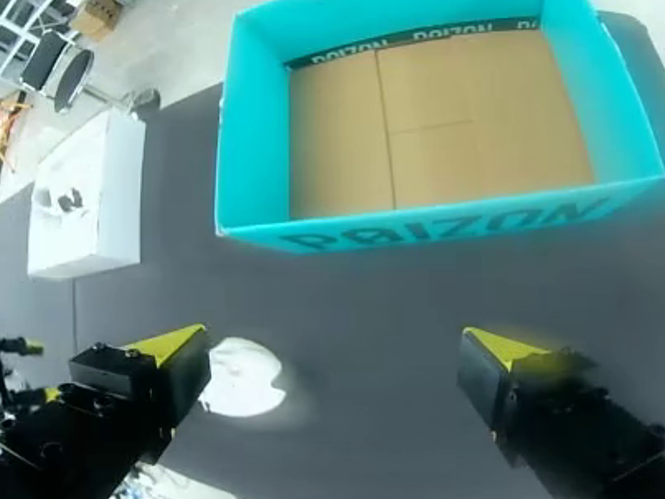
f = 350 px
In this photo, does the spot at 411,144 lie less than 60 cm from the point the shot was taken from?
yep
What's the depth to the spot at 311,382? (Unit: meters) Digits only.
0.434
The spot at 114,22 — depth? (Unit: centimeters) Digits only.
222.9
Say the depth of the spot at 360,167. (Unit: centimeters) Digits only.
43.1
